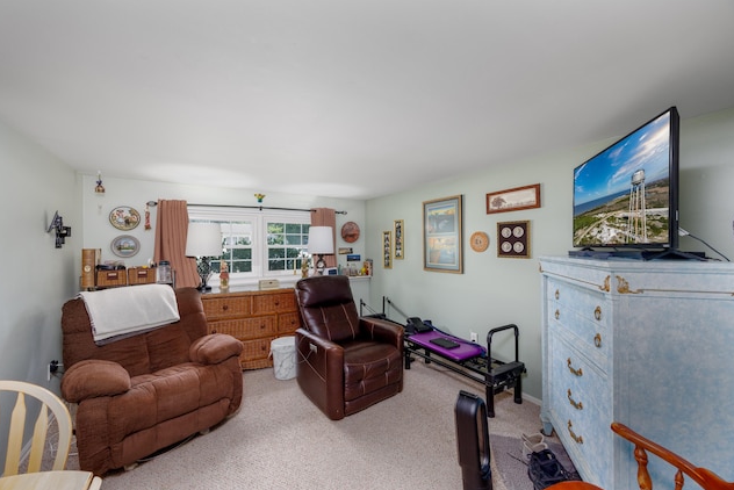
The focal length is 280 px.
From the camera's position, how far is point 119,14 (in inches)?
38.4

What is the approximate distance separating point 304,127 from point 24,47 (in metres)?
1.24

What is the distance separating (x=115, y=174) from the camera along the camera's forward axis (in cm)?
311

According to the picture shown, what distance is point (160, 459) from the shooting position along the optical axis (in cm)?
192

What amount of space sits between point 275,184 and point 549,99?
9.91 feet

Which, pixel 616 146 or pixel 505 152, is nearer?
pixel 616 146

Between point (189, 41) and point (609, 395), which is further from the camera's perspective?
point (609, 395)

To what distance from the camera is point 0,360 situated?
5.68 ft

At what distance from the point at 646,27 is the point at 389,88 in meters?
1.00

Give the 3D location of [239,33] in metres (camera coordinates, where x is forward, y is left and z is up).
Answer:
(1.06, 0.48, 0.80)

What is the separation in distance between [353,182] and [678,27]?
9.46ft

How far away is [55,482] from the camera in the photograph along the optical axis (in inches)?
37.8

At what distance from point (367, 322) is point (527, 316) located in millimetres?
1584

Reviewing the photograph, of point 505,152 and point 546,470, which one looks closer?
point 546,470

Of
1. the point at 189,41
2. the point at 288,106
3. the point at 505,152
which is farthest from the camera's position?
the point at 505,152

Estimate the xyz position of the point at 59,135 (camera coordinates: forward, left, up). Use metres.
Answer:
(2.04, 2.23, 0.80)

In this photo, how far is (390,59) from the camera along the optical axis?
1229 mm

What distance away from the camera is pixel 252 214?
4022 mm

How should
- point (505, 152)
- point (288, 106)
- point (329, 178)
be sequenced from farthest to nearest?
point (329, 178), point (505, 152), point (288, 106)

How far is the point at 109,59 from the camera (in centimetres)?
121

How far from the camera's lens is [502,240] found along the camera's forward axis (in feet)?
9.38

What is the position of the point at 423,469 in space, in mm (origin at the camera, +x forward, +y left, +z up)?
(1812, -358, -1434)

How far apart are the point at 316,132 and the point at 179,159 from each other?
4.94ft
